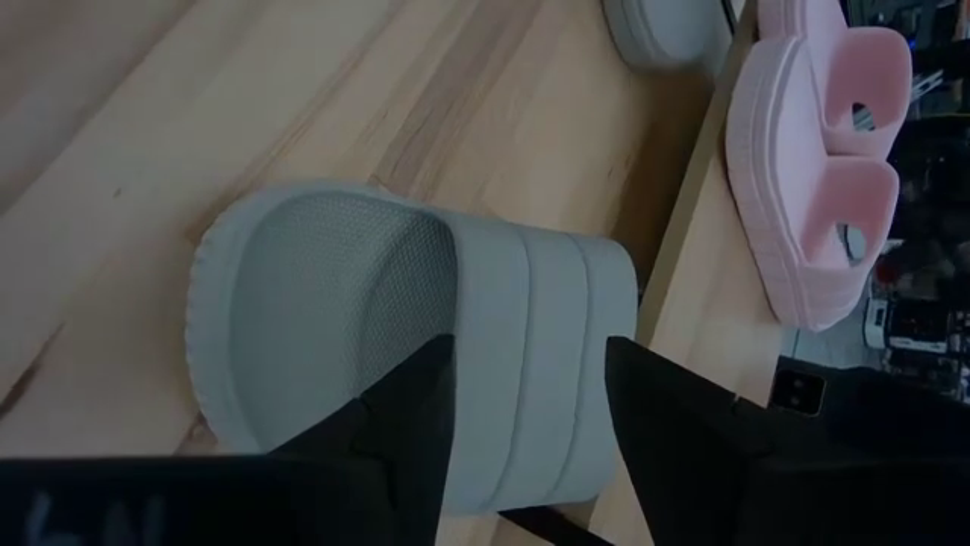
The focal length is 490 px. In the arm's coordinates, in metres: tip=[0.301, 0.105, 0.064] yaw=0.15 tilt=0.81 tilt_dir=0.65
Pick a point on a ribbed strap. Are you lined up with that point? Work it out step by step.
Ribbed strap: pixel (531, 364)
Spot straight below the gripper: (394, 341)
Error right in the picture ≈ 0.029 m
Error up in the picture ≈ -0.006 m
Picture right, in the arm's axes = (cos(yaw), sin(yaw)) = (cos(0.15), sin(0.15)) = (0.989, 0.149)
Picture up, in the arm's axes = (-sin(yaw), cos(yaw)) = (-0.149, 0.989)
Move = error right * picture right + error up * picture up = 0.029 * (0.989, 0.149) + (-0.006) * (-0.149, 0.989) = (0.030, -0.002) m
Target = tip + move = (0.301, 0.105) + (0.030, -0.002) = (0.331, 0.103) m
Distance to move = sqrt(0.030^2 + (-0.002)^2) = 0.030 m
Lined up (within 0.02 m)? 0.030 >= 0.02, so no
